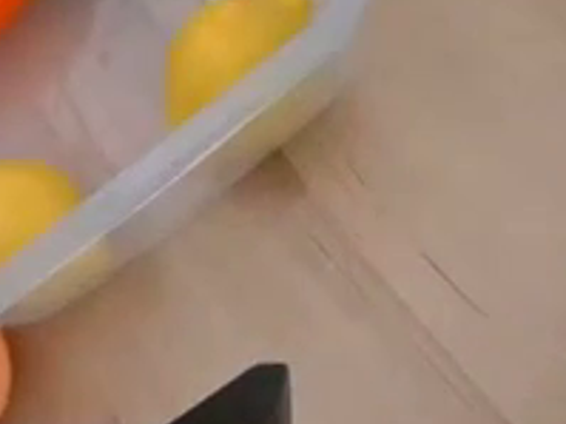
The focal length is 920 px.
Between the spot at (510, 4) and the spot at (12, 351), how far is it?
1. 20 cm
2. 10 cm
1. 20 cm
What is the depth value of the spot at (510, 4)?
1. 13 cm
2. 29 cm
2. 29 cm
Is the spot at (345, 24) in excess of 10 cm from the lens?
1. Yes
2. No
1. Yes
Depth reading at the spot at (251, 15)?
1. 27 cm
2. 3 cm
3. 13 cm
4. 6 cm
1. 27 cm
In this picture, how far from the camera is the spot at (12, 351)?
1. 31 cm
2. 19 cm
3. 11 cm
1. 31 cm
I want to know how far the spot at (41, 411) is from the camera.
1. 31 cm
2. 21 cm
1. 31 cm
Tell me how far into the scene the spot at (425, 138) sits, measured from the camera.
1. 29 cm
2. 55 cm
1. 29 cm
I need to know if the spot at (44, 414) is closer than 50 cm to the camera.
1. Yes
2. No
1. Yes
